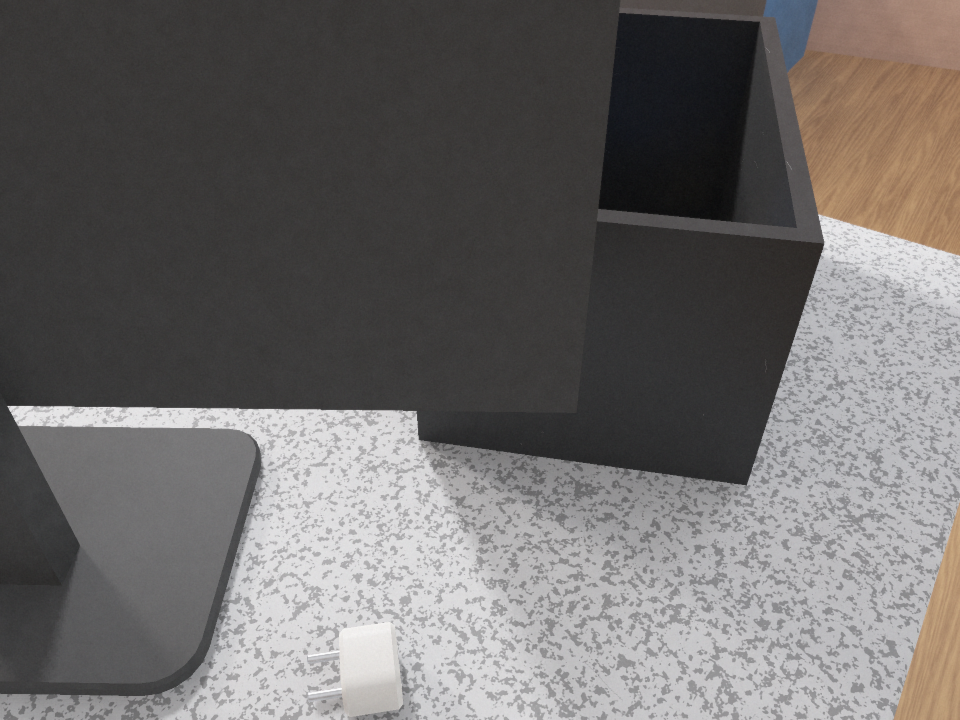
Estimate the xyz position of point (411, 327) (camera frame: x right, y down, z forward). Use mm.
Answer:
(-29, -14, 349)

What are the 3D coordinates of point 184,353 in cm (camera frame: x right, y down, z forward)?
(-12.8, -0.3, 36.1)

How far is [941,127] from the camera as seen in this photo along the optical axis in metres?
2.559

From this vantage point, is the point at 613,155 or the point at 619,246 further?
the point at 613,155

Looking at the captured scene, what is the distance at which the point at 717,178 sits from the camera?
2.238 ft

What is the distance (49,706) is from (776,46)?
22.64 inches

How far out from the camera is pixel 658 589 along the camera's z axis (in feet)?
1.450

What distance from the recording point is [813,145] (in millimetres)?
2471

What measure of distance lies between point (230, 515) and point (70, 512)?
90mm

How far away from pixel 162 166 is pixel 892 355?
1.627 feet

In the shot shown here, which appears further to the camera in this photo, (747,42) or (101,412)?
(747,42)

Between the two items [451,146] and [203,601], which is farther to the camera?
[203,601]

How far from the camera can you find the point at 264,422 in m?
0.535

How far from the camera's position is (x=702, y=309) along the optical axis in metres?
0.420

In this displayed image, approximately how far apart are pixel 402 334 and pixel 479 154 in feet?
0.293

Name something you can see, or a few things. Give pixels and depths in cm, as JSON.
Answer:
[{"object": "plug", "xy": [364, 670], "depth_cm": 38.1}]

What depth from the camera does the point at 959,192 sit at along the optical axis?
226.6cm

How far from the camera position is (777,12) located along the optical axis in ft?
8.161
